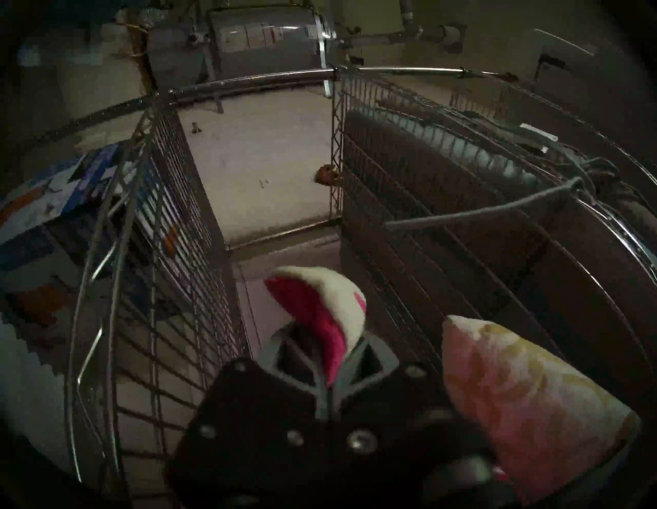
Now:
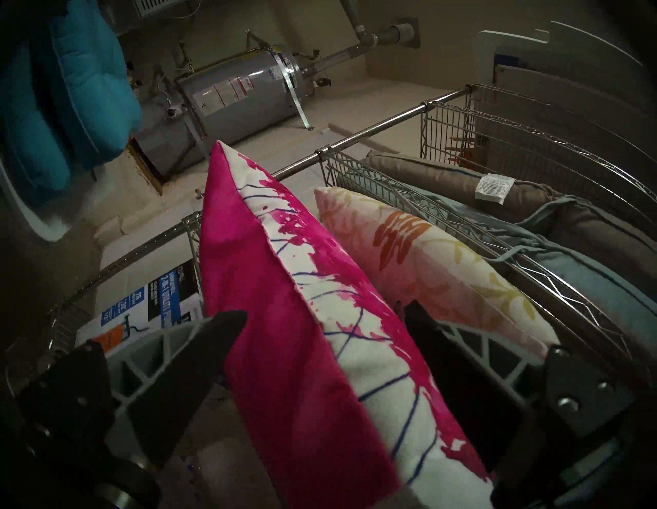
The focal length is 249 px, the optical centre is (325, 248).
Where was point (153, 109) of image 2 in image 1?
[176, 33]
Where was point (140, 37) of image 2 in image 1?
out of view
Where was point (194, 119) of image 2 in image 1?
[213, 52]
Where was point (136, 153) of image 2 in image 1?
[145, 70]
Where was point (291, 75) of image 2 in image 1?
[326, 40]
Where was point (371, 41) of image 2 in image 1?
[415, 32]
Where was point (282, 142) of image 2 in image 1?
[297, 102]
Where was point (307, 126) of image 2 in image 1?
[327, 94]
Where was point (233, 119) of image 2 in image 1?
[254, 65]
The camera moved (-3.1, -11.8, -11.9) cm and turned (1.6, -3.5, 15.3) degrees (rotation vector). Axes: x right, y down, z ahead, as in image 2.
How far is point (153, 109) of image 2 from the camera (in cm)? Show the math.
In image 1: (176, 33)
Lens distortion: too large to triangulate
Estimated depth ≈ 155.7 cm
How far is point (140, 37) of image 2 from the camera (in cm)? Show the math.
In image 1: out of view, so can't triangulate
Estimated depth ≈ 150.0 cm
